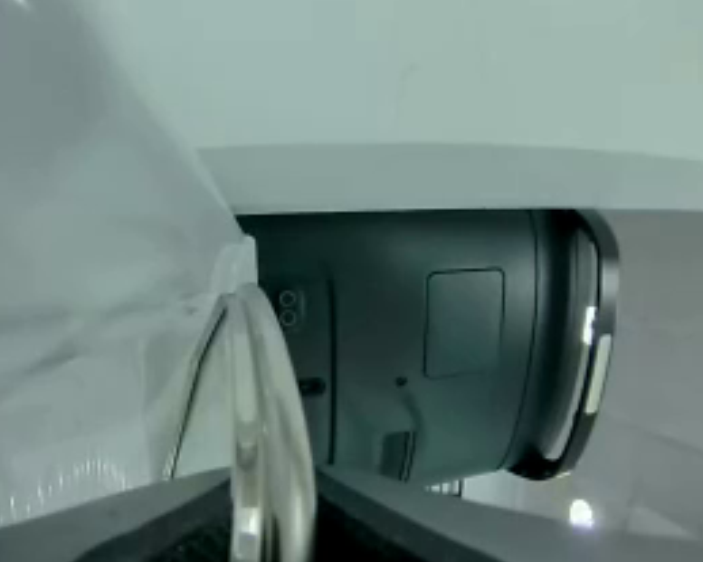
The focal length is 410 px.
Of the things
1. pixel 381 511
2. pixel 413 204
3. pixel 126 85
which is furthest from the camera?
pixel 413 204

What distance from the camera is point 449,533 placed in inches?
2.93

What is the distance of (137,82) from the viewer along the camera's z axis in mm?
215

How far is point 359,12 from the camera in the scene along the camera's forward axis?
0.244 meters

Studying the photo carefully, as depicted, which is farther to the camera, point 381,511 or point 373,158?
point 373,158

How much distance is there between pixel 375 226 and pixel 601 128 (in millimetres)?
309

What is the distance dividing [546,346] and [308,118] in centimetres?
56.6

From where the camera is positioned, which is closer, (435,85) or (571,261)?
(435,85)

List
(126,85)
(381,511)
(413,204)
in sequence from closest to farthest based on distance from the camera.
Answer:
(381,511) → (126,85) → (413,204)

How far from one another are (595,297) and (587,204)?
137mm

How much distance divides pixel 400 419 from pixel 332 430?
10.2 centimetres

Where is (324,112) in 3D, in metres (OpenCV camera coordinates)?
(-0.015, -0.103, 0.238)

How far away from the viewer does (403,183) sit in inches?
14.00

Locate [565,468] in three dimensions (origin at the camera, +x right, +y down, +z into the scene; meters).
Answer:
(0.373, 0.319, 0.657)

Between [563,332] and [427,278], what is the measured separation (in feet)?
0.852

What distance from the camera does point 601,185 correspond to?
41.1cm

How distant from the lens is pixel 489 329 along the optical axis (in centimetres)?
60.7

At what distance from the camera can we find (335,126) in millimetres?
239

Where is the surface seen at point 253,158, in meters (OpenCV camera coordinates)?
(-0.062, -0.080, 0.254)

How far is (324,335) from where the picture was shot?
549 mm

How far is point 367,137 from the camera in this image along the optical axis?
24.3 centimetres

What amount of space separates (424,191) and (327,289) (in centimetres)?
19.9
